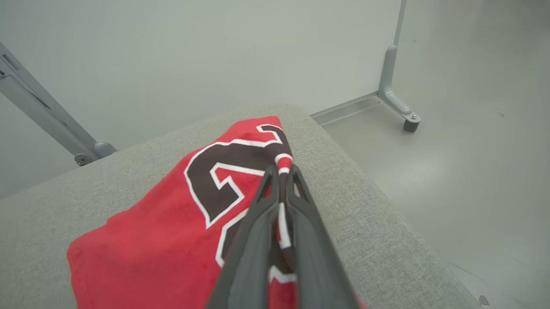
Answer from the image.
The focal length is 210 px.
How far does the point at (307,124) lie from the point of view of this shot, in m?
0.309 m
Which lies at the greater depth: the point at (463,225) or the point at (390,173)?
The point at (390,173)
The point at (487,165) is how far from the camera, in m?
0.551 m
Of the point at (425,282) and the point at (393,237), which sits deeper in the scene?
The point at (393,237)
How far is the point at (496,167) from where the picture was taken, in m?
0.546 m
